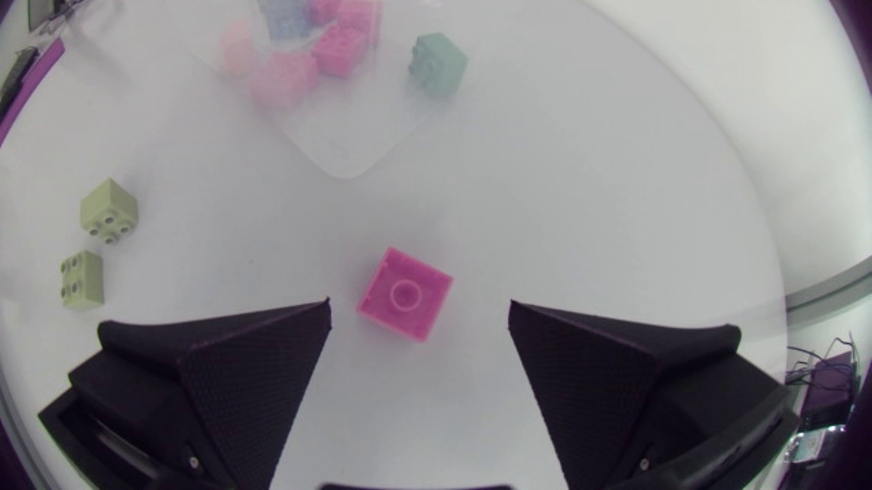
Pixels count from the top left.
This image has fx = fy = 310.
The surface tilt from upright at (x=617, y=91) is 90 deg.
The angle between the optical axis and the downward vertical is 21 deg.
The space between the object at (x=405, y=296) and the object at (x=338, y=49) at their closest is 12.3 centimetres.
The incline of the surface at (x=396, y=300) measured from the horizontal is 7 deg.
